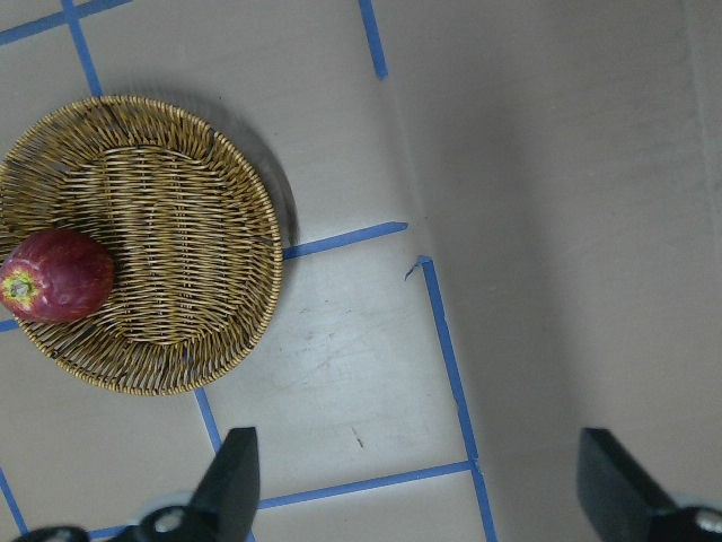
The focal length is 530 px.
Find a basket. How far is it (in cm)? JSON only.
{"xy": [131, 172], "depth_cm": 45.4}
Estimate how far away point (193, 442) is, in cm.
51.6
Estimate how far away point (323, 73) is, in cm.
43.1
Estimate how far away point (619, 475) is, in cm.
11.2
